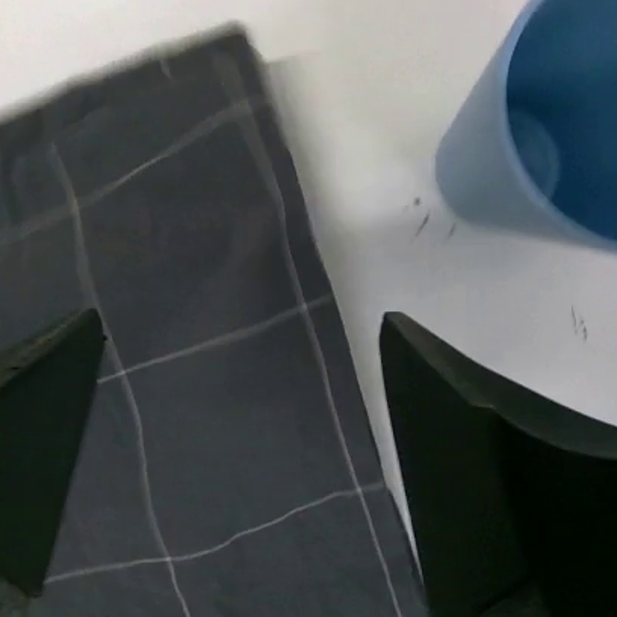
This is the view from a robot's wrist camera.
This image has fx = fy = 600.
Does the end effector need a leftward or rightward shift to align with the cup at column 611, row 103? Right, that's it.
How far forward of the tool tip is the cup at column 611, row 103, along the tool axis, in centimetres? 11cm forward.
